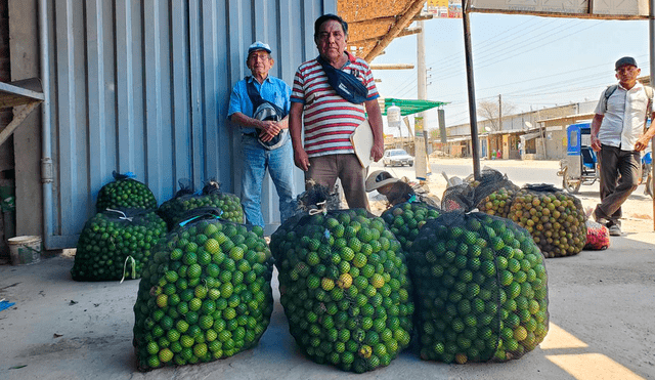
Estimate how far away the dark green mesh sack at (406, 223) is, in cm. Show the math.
Endpoints: (438, 208), (402, 249)
Actual size ≈ 29.5 cm
Size in pixels = √((438 − 402)² + (249 − 208)²) = 55 px
Focal length ≈ 430 px
Distance from the camera = focal length × actual size ÷ size in pixels = 430 × 29.5 ÷ 55 = 230.6 cm
